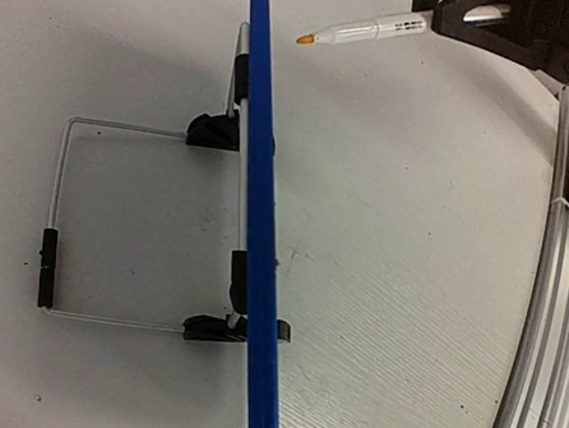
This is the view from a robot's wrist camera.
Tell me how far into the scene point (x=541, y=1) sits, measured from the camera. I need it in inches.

7.1 inches.

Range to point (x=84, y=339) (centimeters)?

26.1 centimeters.

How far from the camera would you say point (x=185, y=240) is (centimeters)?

31.5 centimeters.

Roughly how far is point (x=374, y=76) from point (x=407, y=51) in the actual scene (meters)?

0.090 meters.

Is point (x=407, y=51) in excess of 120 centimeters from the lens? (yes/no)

No.

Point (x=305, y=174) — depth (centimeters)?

38.0 centimeters.

